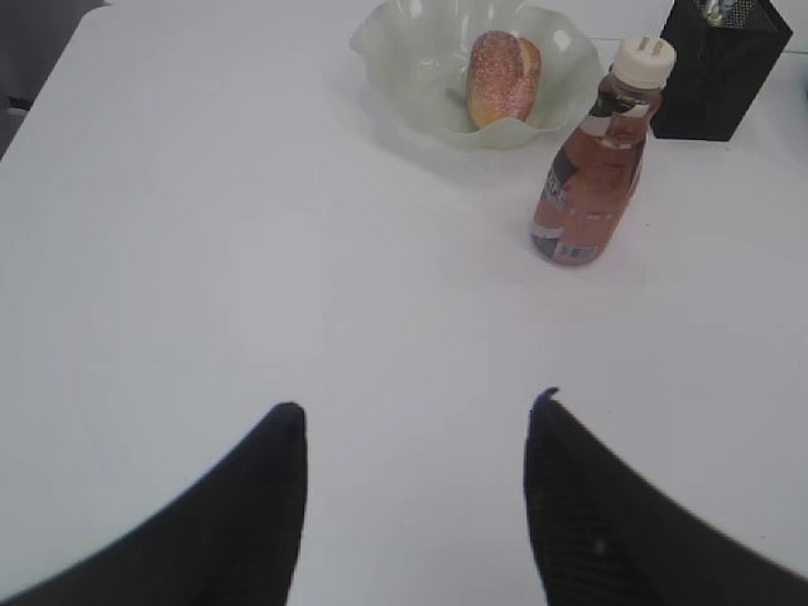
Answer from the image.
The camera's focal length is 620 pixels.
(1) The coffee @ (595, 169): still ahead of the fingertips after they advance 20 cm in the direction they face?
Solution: Yes.
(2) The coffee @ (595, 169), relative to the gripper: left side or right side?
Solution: Right.
